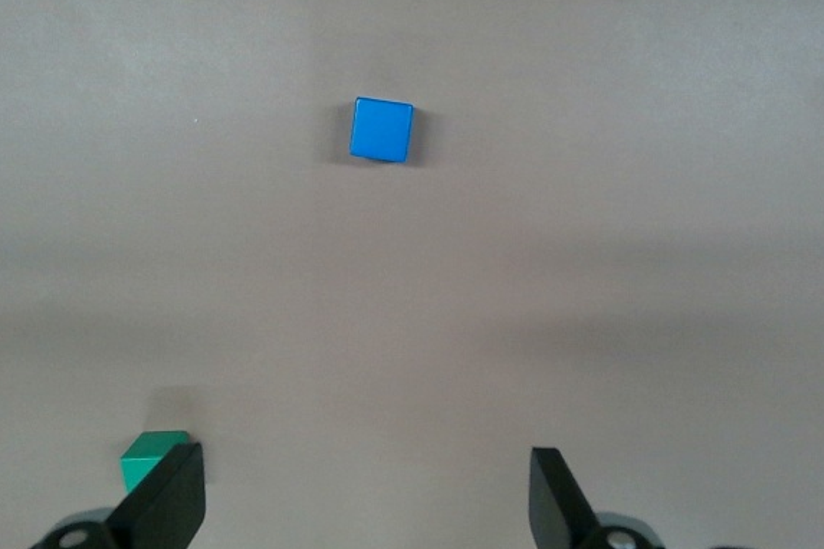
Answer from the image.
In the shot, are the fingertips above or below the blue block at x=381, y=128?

below

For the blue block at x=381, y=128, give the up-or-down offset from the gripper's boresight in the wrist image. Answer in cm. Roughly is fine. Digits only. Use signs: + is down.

-13

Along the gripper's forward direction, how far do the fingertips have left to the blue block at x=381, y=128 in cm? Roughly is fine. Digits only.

33

